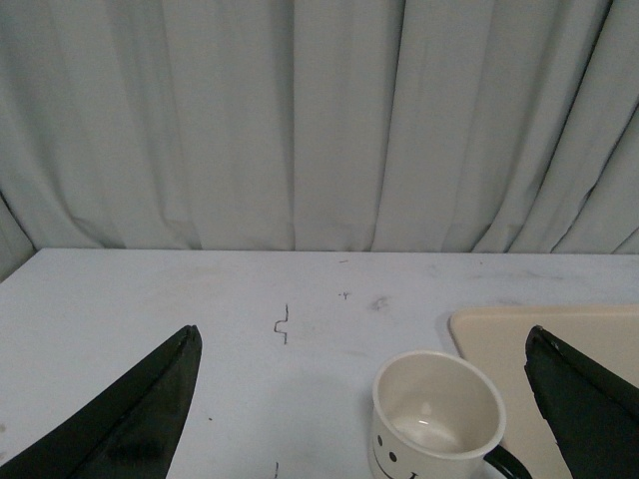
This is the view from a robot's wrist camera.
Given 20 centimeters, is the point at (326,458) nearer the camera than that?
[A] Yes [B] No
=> [B] No
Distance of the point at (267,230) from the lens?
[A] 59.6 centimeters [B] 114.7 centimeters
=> [A] 59.6 centimeters
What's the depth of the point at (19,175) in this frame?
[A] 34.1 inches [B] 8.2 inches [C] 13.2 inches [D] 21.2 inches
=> [D] 21.2 inches
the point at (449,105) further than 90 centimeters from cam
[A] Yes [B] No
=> [B] No
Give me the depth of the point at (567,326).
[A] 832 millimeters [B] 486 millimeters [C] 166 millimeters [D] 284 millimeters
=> [B] 486 millimeters
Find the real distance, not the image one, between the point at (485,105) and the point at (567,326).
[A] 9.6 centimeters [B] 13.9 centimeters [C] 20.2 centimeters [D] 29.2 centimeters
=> [D] 29.2 centimeters
